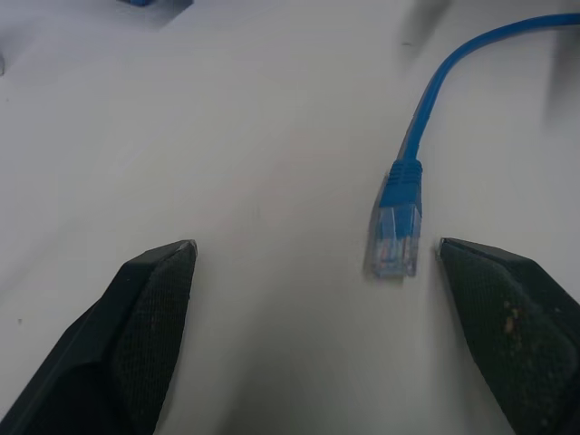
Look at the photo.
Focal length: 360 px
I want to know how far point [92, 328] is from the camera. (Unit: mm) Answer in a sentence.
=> The photo places point [92, 328] at a depth of 61 millimetres.
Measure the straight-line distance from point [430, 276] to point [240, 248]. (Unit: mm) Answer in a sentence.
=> Point [240, 248] lies at a distance from point [430, 276] of about 55 millimetres.
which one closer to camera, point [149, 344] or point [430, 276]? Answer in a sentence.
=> When point [149, 344] and point [430, 276] are compared by distance to the camera, the closer is point [149, 344].
